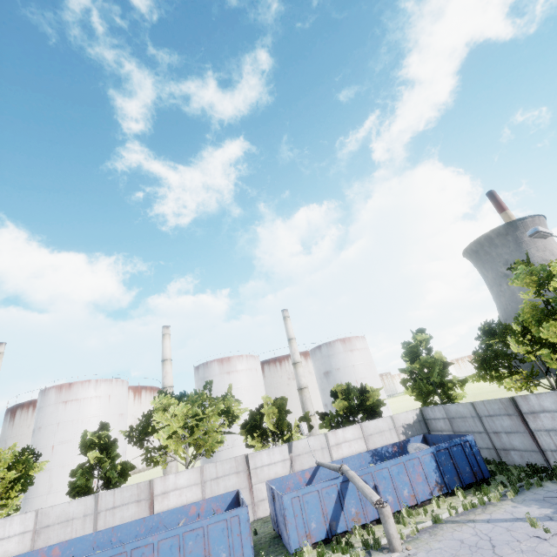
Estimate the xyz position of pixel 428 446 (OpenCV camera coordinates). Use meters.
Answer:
(10.57, 11.80, 19.61)

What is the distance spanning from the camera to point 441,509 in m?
13.4

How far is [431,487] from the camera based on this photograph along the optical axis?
1452 centimetres

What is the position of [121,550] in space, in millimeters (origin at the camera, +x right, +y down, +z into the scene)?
(-6302, 10910, 11172)

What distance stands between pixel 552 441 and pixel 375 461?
957 cm

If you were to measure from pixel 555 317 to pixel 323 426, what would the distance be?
19.8 meters

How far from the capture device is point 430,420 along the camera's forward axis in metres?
22.9

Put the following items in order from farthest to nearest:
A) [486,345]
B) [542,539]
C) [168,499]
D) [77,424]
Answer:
[77,424], [486,345], [168,499], [542,539]

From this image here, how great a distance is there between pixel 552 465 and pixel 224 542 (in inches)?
681

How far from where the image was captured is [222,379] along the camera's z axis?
4950cm

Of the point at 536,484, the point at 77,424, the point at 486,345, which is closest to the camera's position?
the point at 536,484

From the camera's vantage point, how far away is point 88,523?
1625 centimetres

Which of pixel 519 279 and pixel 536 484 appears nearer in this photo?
pixel 536 484

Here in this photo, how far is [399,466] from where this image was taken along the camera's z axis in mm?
14734

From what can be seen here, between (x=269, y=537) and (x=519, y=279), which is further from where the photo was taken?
(x=519, y=279)

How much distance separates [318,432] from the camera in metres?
49.0

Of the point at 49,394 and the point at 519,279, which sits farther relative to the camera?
the point at 49,394

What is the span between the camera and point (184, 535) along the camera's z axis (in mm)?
11797

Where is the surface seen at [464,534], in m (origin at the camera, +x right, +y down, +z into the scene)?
(7.27, 10.02, 10.89)

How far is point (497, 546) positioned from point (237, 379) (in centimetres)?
4364

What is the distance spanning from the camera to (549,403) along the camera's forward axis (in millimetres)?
14773

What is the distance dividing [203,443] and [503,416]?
20952mm

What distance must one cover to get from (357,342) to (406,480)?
45066mm
